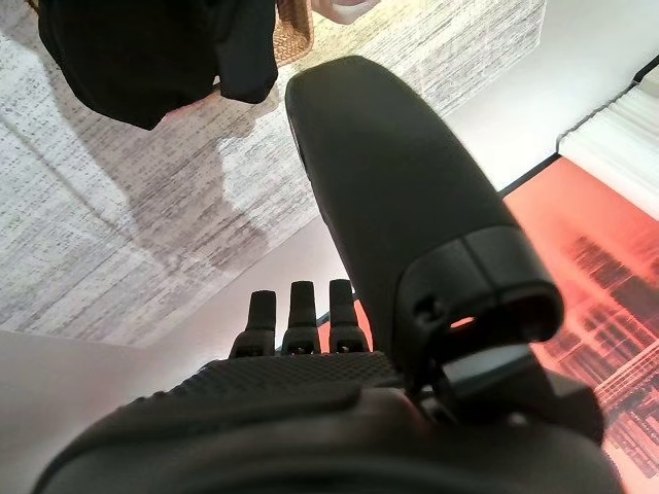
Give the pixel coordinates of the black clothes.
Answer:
[145,53]

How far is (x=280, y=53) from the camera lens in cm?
53.1
